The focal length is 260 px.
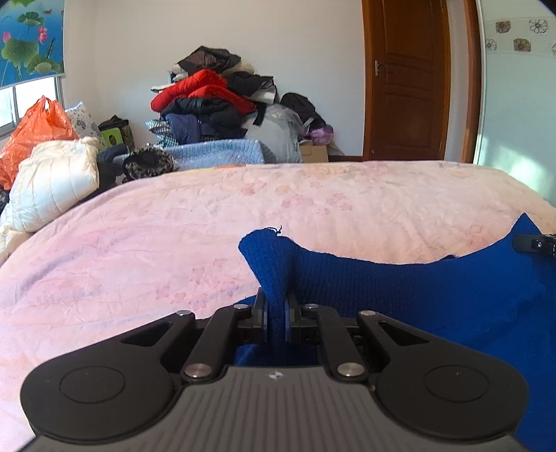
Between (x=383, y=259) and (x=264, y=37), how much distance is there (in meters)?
2.222

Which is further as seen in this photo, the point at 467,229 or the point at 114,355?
the point at 467,229

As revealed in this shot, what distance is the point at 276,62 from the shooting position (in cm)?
187.4

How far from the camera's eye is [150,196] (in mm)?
493

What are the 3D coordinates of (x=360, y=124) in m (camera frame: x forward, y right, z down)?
(2.130, 0.771, -0.964)

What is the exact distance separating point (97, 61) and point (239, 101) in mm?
1825

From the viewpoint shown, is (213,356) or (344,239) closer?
(213,356)

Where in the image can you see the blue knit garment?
(417, 296)

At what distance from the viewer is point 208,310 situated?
252 mm

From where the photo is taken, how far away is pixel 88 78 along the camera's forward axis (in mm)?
1761

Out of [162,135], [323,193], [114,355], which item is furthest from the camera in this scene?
[162,135]

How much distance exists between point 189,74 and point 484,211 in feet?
6.003

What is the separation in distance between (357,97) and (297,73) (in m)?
0.563

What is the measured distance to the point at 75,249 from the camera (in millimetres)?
342

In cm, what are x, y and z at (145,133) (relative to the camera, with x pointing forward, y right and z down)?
(221.4, -128.5, -96.2)

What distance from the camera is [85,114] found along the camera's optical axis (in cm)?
157.1

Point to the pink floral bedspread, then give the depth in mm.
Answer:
(174, 226), 396 mm

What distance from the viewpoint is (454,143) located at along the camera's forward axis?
2.015 metres

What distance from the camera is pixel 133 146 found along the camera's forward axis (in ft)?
7.346
